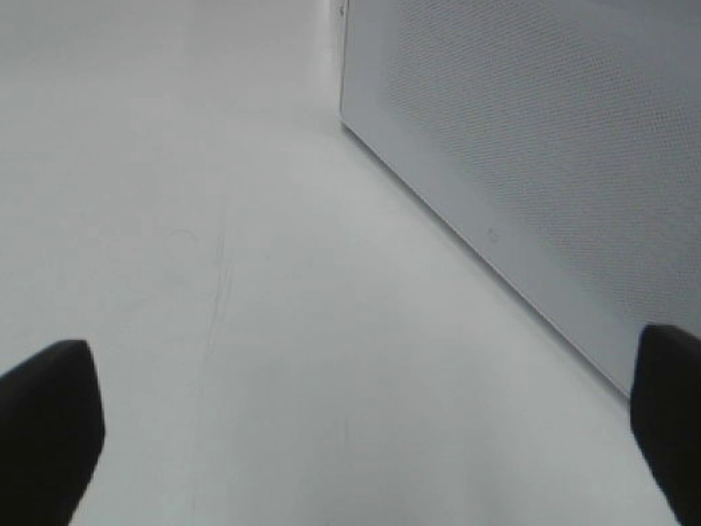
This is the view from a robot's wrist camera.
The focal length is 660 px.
How much greater is the camera distance to the surface at (490, 250) than to the surface at (558, 450) in mm? A rough figure will do. -> The surface at (490, 250) is 65mm farther back.
depth from camera for the surface at (658, 283)
Answer in mm. A rough figure will do. -> Around 338mm.
Does the surface at (177, 416) lie beyond 800mm of the camera? (Y/N) -> N
I'm wondering how far the surface at (558, 450) is from the surface at (439, 396). Answer in mm. A rough figure will do. -> Somewhere around 73mm.
